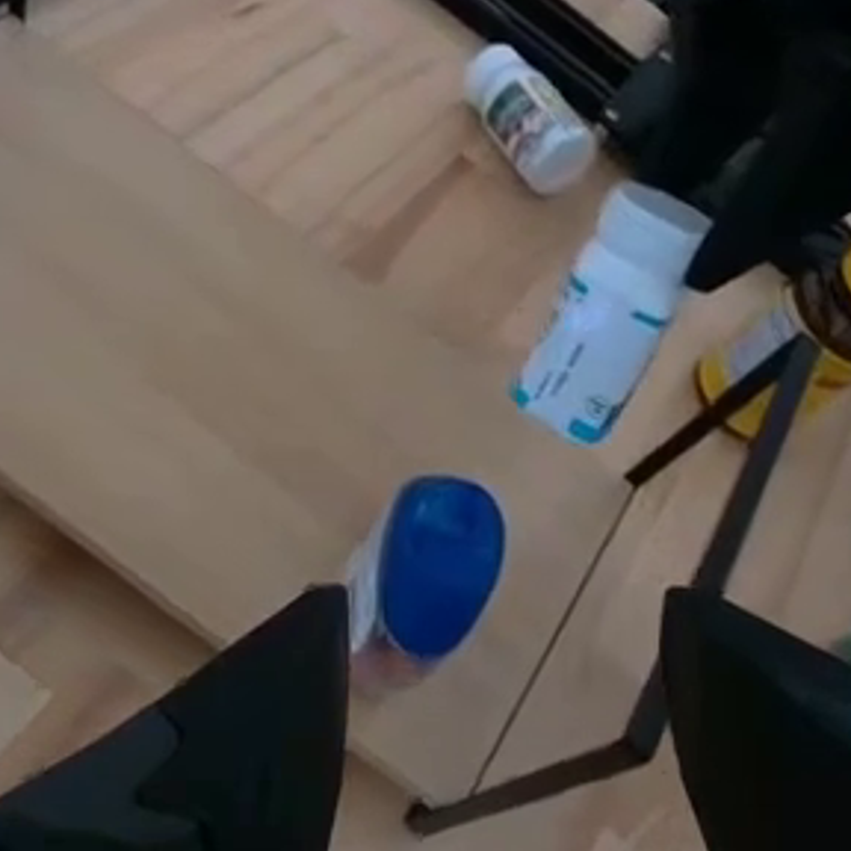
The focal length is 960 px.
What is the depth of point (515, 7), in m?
0.73
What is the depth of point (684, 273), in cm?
31.3
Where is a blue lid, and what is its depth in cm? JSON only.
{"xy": [444, 533], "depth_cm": 33.1}
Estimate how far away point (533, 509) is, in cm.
46.4
